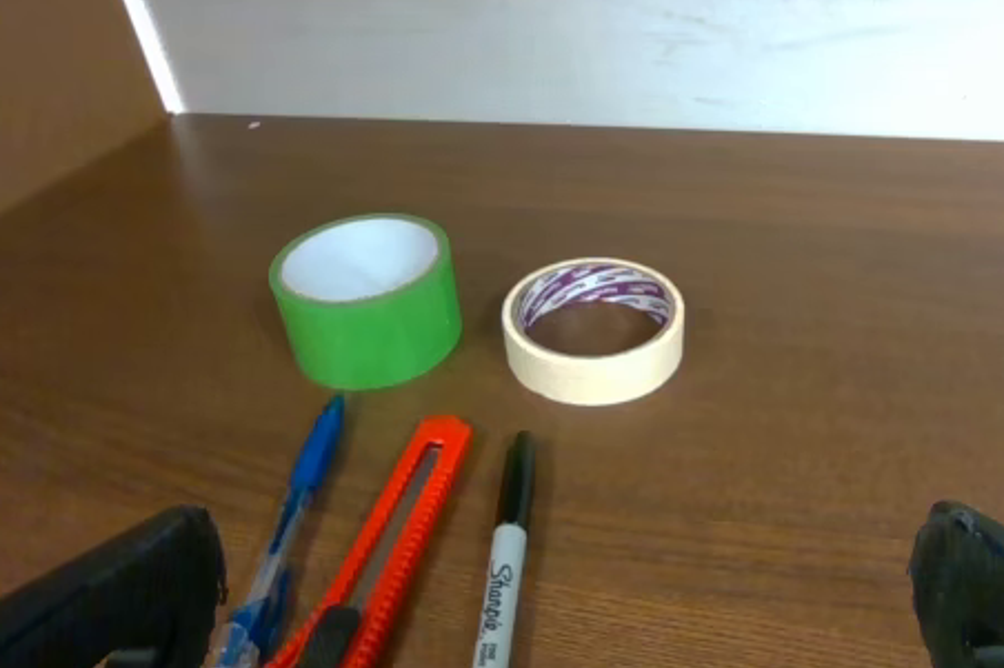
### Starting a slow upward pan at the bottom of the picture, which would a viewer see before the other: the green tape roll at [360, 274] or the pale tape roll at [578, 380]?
the pale tape roll

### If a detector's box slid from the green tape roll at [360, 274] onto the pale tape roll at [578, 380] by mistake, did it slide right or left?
right

